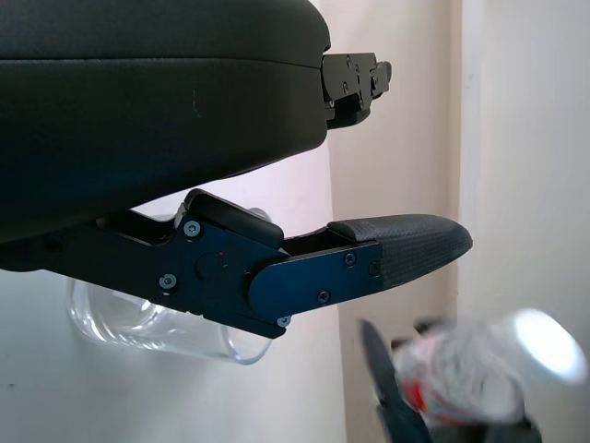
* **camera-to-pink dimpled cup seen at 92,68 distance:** not in the image
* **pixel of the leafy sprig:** no leafy sprig visible
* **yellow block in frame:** no
